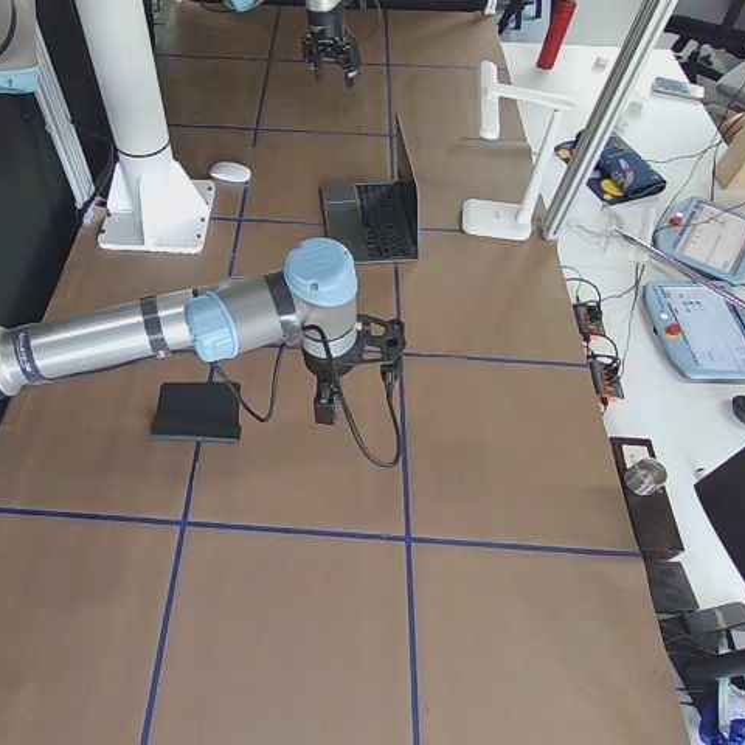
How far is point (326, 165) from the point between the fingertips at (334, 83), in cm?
28.6
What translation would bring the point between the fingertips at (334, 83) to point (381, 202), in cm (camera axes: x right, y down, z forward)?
13.5, 23.7, 16.2
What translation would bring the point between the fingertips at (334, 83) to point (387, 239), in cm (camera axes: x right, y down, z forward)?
13.7, 35.4, 7.6
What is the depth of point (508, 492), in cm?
105.8
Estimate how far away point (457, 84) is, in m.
1.877
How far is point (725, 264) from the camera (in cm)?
150.2
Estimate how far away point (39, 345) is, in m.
0.721
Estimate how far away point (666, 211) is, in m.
1.629
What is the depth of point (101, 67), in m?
1.127
